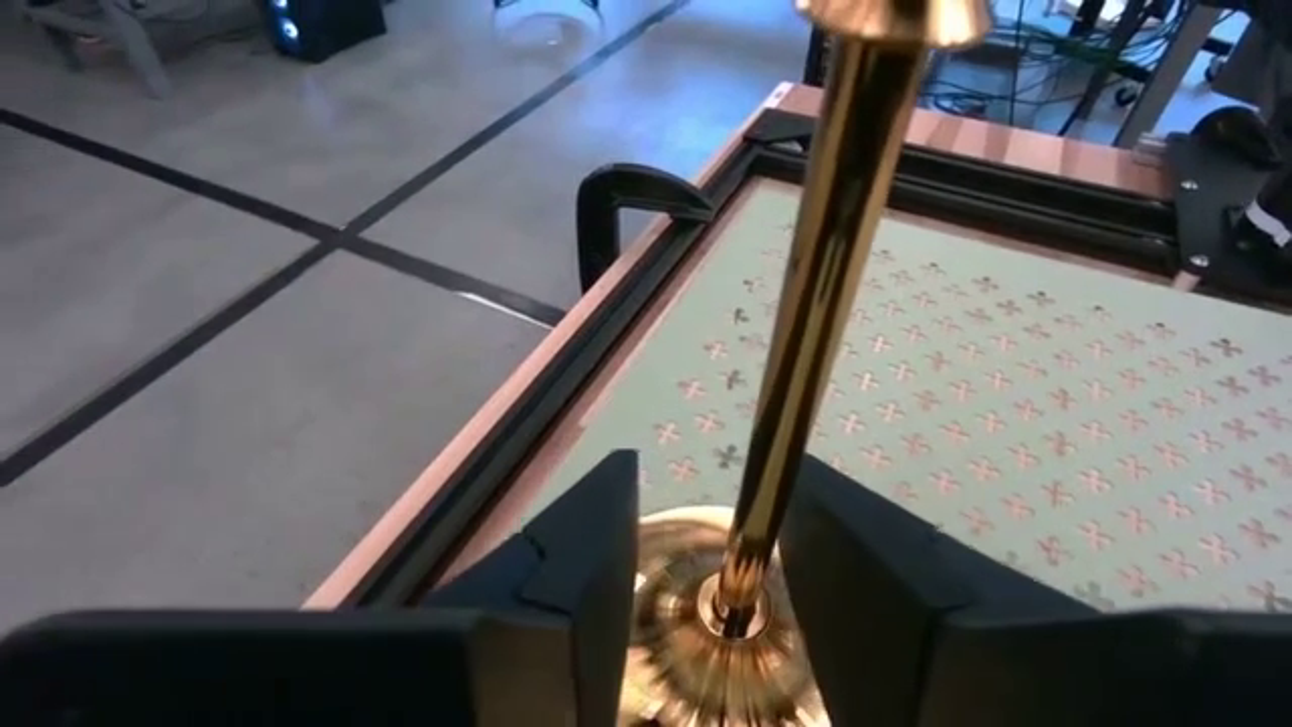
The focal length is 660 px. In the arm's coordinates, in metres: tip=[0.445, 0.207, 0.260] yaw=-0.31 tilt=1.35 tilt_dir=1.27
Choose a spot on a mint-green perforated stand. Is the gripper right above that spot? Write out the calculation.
Mint-green perforated stand: at (1050, 384)
Going straight down, the gripper lands at: (713, 574)
Offset right in the picture ~ 0.096 m
Offset up in the picture ~ 0.062 m
Picture right, in the arm's axes = (cos(yaw), sin(yaw)) = (cos(-0.31), sin(-0.31)) = (0.952, -0.305)
Picture up, in the arm's axes = (-sin(yaw), cos(yaw)) = (0.305, 0.952)
Move = offset right * picture right + offset up * picture up = 0.096 * (0.952, -0.305) + 0.062 * (0.305, 0.952) = (0.110, 0.030) m
Target = tip + move = (0.445, 0.207) + (0.110, 0.030) = (0.555, 0.237) m
Length of the move = sqrt(0.110**2 + 0.030**2) = 0.114 m
Lined up (within 0.02 m)? 0.114 >= 0.02, so no
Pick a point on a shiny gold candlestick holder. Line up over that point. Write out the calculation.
Shiny gold candlestick holder: at (808, 344)
Going straight down, the gripper lands at: (713, 574)
Offset right in the picture ~ 0.009 m
Offset up in the picture ~ -0.022 m (measured in the arm's xy plane; from this camera angle, the point appears above the landing spot)
Picture right, in the arm's axes = (cos(yaw), sin(yaw)) = (cos(-0.31), sin(-0.31)) = (0.952, -0.305)
Picture up, in the arm's axes = (-sin(yaw), cos(yaw)) = (0.305, 0.952)
Move = offset right * picture right + offset up * picture up = 0.009 * (0.952, -0.305) + (-0.022) * (0.305, 0.952) = (0.002, -0.024) m
Target = tip + move = (0.445, 0.207) + (0.002, -0.024) = (0.447, 0.183) m
Length of the move = sqrt(0.002**2 + (-0.024)**2) = 0.024 m
Lined up before moving (within 0.02 m)? 0.024 >= 0.02, so no
